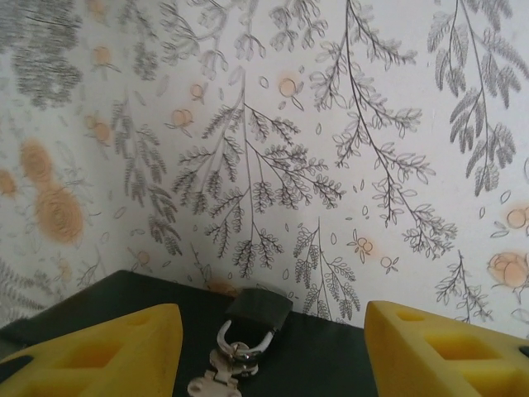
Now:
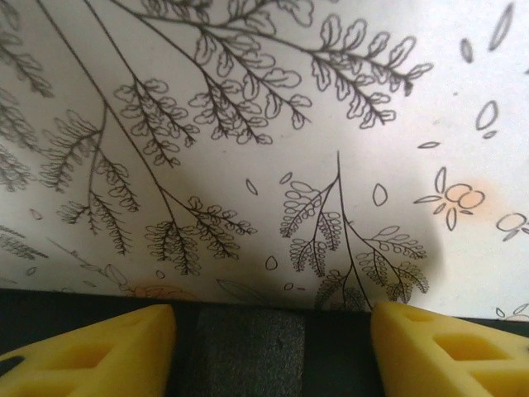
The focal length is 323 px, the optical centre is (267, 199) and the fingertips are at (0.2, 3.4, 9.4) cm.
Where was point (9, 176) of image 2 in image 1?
[198, 207]
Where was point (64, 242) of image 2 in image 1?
[196, 246]
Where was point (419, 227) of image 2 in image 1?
[350, 259]
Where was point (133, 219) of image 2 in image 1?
[234, 237]
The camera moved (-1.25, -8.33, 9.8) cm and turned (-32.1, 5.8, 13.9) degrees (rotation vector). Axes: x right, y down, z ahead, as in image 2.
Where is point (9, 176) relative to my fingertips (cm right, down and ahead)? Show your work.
In image 1: (198, 207)
Lens distortion: small
Without the rotation = (198, 207) rotated by (32.1, -5.8, -13.9) degrees = (129, 32)
Shift in y = 32 − 176 = -144 px
Pixels from centre = 32 − 199 = -167 px
Depth = (focal length × move down − pixels from centre × move ahead) ÷ shift = (323 × (-8.33) − (-167) × 9.8) ÷ (-144) = (-2690.59 − (-1636.6)) ÷ (-144) = -1053.99 ÷ (-144) = 7.3 cm
Right of the camera = (x − centre x) × depth ÷ focal length = (9 − 267) × 7.3 ÷ 323 = -5.8 cm
Down from the camera = (y − centre y) × depth ÷ focal length = (176 − 199) × 7.3 ÷ 323 = -0.5 cm
Offset = (right, down, depth) − fingertips = (-5.8, -0.5, 7.3) − (0.2, 3.4, 9.4) = (-6.0, -3.9, -2.1) cm
Would closing now pinch that exact spot? no
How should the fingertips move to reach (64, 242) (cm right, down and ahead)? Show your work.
In image 1: (196, 246)
Lens distortion: small
Without the rotation = (196, 246) rotated by (32.1, -5.8, -13.9) degrees = (146, 80)
Shift in y = 80 − 242 = -162 px
Pixels from centre = 80 − 199 = -119 px
Depth = (focal length × move down − pixels from centre × move ahead) ÷ shift = (323 × (-8.33) − (-119) × 9.8) ÷ (-162) = (-2690.59 − (-1166.2)) ÷ (-162) = -1524.39 ÷ (-162) = 9.4 cm
Right of the camera = (x − centre x) × depth ÷ focal length = (64 − 267) × 9.4 ÷ 323 = -5.9 cm
Down from the camera = (y − centre y) × depth ÷ focal length = (242 − 199) × 9.4 ÷ 323 = 1.3 cm
Offset = (right, down, depth) − fingertips = (-5.9, 1.3, 9.4) − (0.2, 3.4, 9.4) = (-6.1, -2.1, 0.0) cm
Would closing now pinch that exact spot? no
